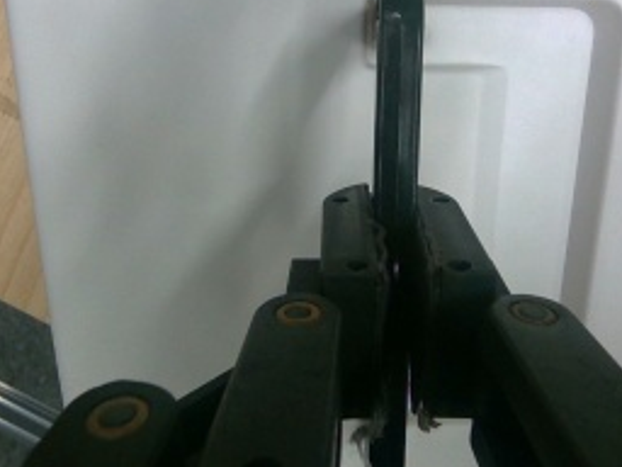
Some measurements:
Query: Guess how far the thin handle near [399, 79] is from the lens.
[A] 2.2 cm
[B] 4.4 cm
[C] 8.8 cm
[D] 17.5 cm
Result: [C] 8.8 cm
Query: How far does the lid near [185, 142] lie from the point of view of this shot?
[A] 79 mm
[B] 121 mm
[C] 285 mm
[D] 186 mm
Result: [D] 186 mm
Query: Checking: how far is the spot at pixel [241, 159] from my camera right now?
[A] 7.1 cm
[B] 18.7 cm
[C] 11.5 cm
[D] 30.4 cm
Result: [B] 18.7 cm
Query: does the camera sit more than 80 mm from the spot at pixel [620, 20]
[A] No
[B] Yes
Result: [B] Yes
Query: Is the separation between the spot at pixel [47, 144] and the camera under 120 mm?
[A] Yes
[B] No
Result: [B] No
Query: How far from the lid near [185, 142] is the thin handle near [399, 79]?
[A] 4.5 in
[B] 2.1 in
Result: [A] 4.5 in
